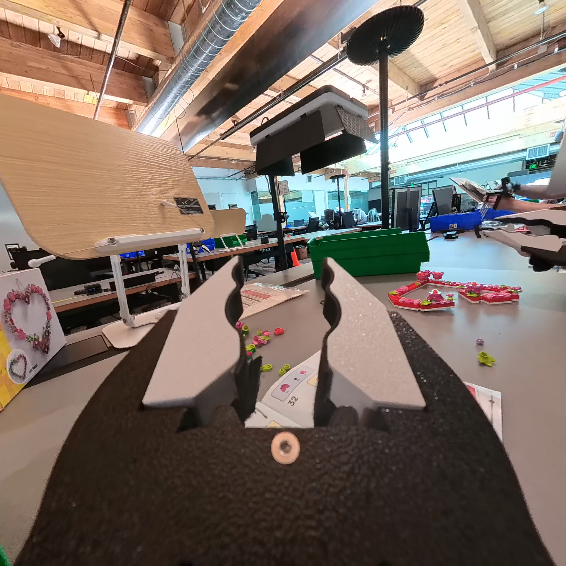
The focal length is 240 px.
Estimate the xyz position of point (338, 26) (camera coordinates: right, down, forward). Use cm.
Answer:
(43.9, -202.8, 187.6)

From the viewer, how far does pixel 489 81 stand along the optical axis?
4479 millimetres

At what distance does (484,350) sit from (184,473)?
1.077ft

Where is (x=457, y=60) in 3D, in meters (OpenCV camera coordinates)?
(3.181, -4.058, 4.332)

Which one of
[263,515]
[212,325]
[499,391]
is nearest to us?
[263,515]

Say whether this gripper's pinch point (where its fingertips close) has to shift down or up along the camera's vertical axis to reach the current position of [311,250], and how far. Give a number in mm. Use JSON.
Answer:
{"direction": "up", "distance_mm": 70}

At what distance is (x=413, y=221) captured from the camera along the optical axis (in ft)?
5.973

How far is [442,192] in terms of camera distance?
242.8 centimetres

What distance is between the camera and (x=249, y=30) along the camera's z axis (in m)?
2.415

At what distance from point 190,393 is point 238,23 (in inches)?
117.47

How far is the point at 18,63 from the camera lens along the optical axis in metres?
2.879

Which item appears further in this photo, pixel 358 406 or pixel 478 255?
pixel 478 255

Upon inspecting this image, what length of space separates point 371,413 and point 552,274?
659 mm

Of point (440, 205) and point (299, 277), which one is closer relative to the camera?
point (299, 277)

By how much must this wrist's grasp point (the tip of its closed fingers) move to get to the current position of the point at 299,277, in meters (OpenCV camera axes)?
(0.050, -0.002, 0.549)

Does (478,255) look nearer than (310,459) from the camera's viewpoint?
No

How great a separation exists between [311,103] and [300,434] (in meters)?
0.642

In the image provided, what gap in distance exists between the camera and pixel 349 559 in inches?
1.46

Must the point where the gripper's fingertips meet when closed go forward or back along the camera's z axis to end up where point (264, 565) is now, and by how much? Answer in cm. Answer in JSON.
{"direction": "back", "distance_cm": 11.6}

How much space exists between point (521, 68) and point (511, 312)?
6658 millimetres

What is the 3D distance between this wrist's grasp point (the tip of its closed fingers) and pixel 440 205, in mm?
2884

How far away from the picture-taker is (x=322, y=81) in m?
4.468

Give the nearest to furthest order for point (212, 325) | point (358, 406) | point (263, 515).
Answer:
point (263, 515), point (358, 406), point (212, 325)

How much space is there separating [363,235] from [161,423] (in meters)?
0.800

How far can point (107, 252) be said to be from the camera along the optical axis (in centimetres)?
36.9

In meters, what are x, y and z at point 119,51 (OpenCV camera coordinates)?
(-2.179, -3.092, 3.171)

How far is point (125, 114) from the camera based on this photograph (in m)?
4.523
